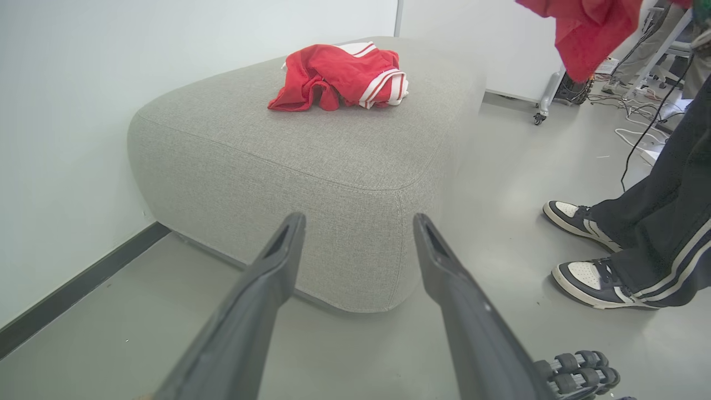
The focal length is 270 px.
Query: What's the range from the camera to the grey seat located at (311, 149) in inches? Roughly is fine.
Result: 14
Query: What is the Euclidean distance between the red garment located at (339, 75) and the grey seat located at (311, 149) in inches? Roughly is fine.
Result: 5
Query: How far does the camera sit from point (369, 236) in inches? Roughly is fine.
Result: 13
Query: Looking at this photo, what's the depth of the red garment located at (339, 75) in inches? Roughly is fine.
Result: 15
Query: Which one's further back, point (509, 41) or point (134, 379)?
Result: point (509, 41)
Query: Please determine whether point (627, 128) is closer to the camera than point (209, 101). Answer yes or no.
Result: no
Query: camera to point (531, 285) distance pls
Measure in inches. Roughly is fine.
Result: 25
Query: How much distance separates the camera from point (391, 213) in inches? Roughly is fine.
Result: 13
